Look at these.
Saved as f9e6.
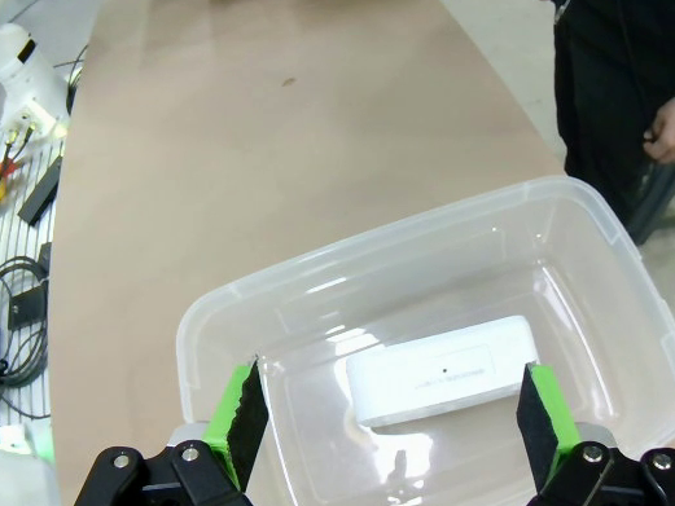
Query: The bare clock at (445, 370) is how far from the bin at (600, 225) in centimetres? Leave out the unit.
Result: 15.3
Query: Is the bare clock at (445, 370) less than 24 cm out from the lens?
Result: Nope.
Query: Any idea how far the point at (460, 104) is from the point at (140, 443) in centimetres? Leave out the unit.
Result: 48.7
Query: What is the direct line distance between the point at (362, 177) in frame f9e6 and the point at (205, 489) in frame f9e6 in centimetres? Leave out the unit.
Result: 41.6
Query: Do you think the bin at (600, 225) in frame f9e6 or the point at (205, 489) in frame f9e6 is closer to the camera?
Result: point at (205, 489) in frame f9e6
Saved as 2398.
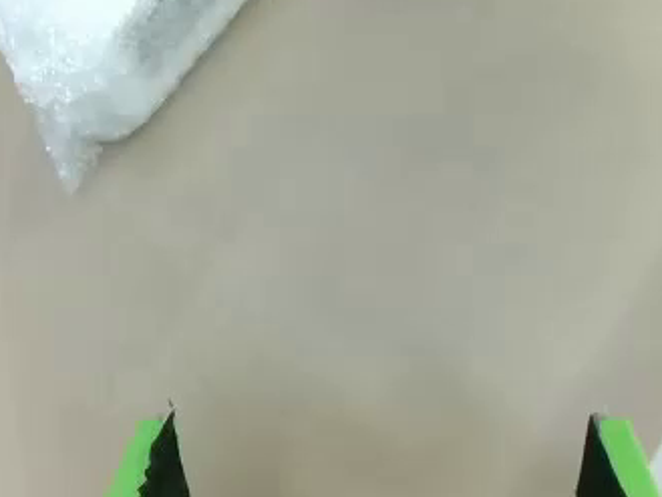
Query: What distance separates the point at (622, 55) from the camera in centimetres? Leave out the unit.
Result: 27.9
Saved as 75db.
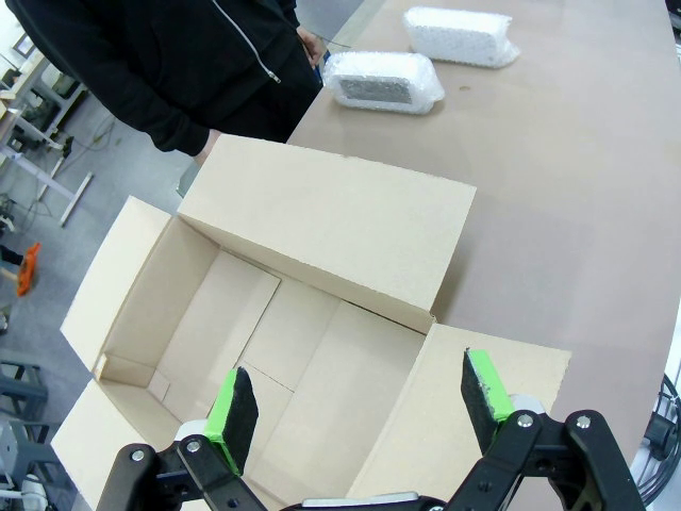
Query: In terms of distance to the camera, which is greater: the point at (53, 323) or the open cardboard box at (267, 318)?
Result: point at (53, 323)
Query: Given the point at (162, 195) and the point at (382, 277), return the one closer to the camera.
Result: point at (382, 277)
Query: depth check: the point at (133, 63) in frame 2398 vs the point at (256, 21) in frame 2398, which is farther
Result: point at (256, 21) in frame 2398
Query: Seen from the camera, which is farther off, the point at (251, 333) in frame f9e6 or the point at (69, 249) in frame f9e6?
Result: point at (69, 249) in frame f9e6
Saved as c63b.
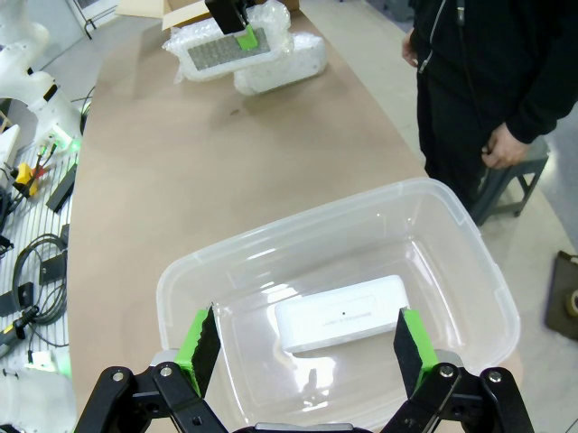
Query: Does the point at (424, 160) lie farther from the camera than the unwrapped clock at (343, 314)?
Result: Yep.
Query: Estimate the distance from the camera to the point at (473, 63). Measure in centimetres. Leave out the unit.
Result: 48.0
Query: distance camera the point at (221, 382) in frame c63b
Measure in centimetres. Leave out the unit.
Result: 35.1
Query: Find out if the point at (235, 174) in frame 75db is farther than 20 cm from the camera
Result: Yep.
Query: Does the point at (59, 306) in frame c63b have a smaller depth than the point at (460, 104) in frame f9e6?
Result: Nope.
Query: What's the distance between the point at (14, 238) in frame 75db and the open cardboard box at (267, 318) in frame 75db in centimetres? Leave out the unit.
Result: 390.3
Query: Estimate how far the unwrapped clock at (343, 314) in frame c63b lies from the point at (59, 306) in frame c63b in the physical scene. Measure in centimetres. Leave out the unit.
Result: 63.8
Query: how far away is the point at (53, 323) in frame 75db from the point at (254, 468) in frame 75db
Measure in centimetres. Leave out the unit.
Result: 246.5
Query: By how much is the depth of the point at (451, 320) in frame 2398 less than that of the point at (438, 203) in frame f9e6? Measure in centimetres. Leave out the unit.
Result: 18.8
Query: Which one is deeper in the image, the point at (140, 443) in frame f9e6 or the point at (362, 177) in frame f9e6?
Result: point at (362, 177) in frame f9e6
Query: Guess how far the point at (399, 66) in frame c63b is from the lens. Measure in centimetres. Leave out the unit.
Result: 188.2
